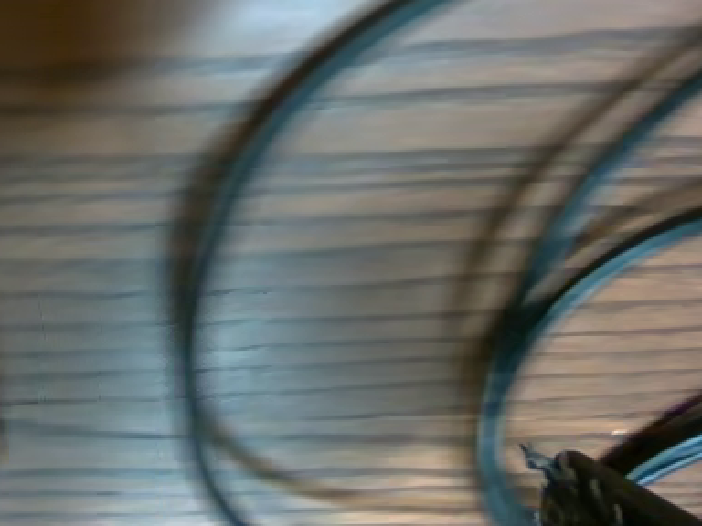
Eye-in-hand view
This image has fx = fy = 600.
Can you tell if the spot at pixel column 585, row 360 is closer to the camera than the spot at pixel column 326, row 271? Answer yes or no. No
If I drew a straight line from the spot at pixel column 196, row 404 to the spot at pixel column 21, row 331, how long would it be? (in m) About 0.032 metres
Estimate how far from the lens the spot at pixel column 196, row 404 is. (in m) About 0.102 metres
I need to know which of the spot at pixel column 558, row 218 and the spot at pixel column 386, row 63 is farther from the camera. The spot at pixel column 558, row 218
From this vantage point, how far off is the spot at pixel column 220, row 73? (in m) About 0.076 metres
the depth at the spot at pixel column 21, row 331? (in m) About 0.085 metres
